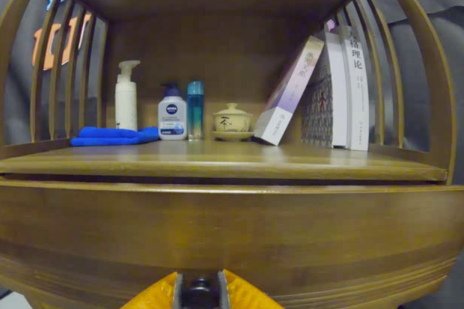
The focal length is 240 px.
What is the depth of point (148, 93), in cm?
51.6
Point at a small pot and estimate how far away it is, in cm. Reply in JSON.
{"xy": [231, 120], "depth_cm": 43.8}
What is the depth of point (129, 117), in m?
0.456
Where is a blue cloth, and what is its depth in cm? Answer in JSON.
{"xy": [94, 137], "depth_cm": 39.8}
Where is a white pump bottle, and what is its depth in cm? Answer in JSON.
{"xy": [124, 101], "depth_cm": 44.5}
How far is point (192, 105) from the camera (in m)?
0.478
